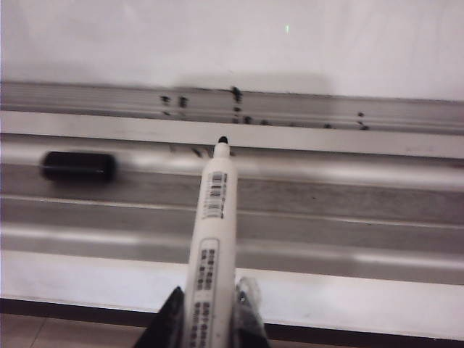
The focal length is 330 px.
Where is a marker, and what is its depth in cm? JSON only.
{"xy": [210, 289], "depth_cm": 9.2}
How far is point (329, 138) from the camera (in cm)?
17.4
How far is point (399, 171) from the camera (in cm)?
17.4
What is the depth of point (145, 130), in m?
0.180
